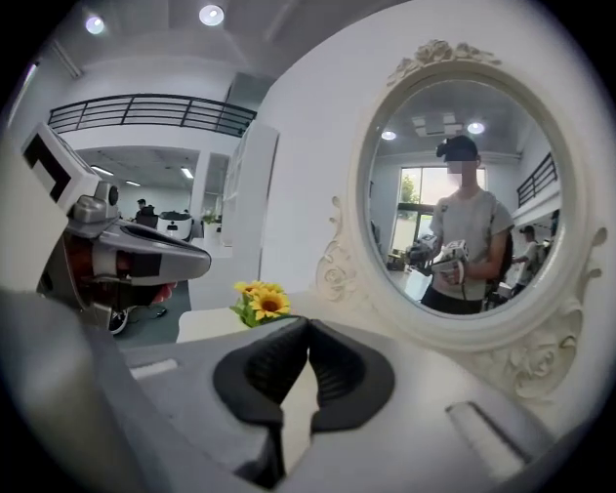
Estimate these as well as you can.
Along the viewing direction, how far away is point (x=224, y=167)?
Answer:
It's about 107.2 inches away.
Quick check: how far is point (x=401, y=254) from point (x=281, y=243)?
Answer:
It's about 27.9 inches.
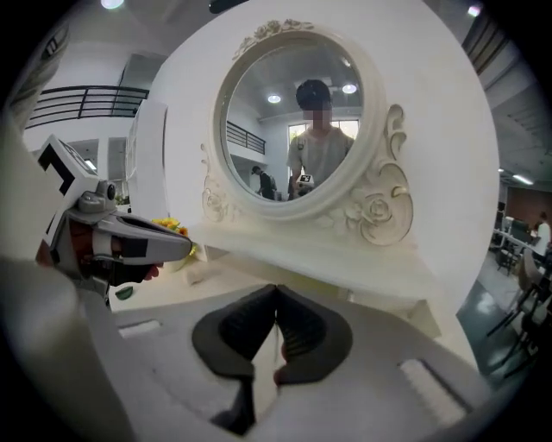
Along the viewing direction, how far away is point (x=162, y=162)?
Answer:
It's about 34.5 inches away.
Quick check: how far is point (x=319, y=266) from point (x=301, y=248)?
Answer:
It's about 3.1 inches.
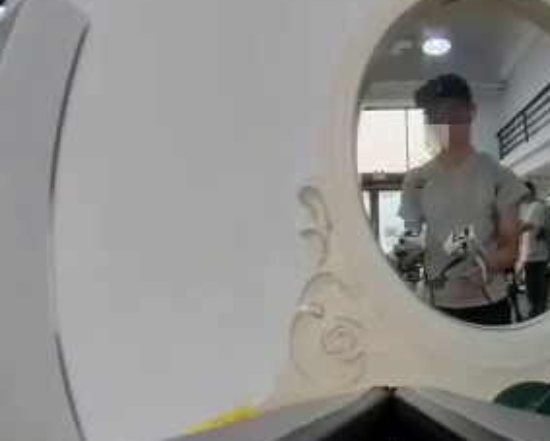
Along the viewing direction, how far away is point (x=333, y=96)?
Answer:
It's about 16.7 inches away.
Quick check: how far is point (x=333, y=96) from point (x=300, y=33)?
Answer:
It's about 5.5 inches.
